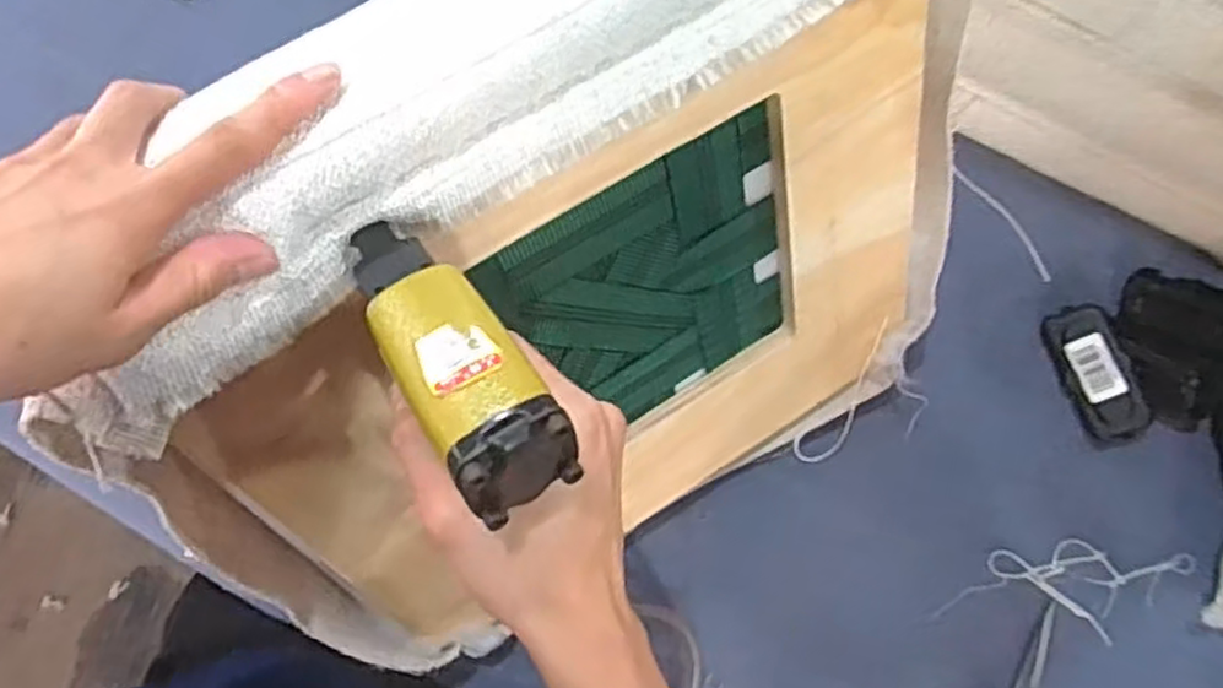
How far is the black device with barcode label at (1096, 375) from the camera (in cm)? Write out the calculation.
Edges: (1064, 308), (1131, 441)
Physical size ≈ 12.0 cm
Apparent size = √((1131 - 1064)² + (441 - 308)²) = 149 px
Focal length ≈ 900 px
Depth = focal length · physical size / apparent size = 900 · 12.0 / 149 = 72.5 cm
